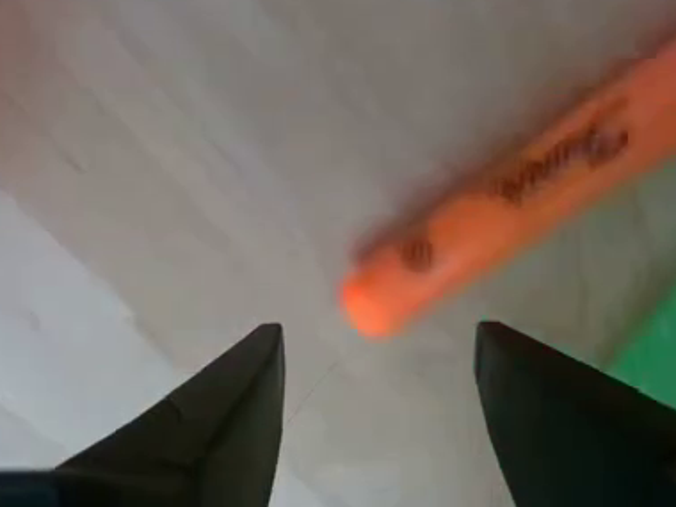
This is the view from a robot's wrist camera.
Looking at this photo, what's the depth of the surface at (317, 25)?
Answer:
11 cm
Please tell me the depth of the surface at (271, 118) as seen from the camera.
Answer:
13 cm
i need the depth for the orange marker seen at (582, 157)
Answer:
11 cm
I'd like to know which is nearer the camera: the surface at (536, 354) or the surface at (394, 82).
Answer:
the surface at (536, 354)
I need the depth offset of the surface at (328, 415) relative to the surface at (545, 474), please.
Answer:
12 cm
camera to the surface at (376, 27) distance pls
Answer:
11 cm
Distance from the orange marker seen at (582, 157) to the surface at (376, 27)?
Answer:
5 cm
